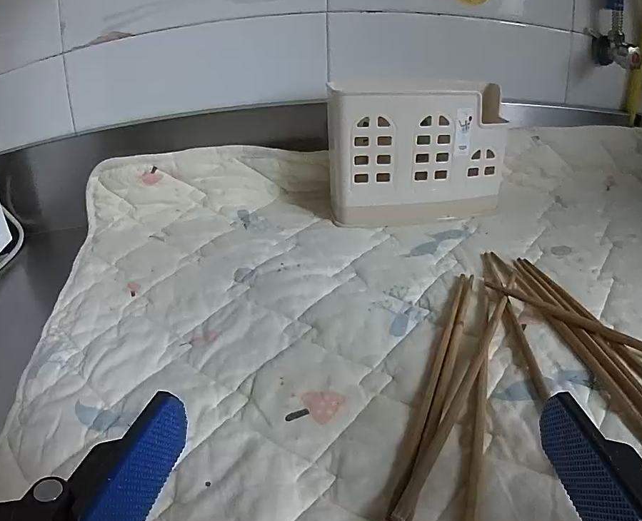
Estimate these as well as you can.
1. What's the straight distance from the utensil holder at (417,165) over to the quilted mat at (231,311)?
232 millimetres
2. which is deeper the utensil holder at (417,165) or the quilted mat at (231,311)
the utensil holder
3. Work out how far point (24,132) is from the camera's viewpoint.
475 millimetres
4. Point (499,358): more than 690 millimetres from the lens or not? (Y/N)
N
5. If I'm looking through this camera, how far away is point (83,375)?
282 millimetres
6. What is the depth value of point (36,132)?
479 millimetres
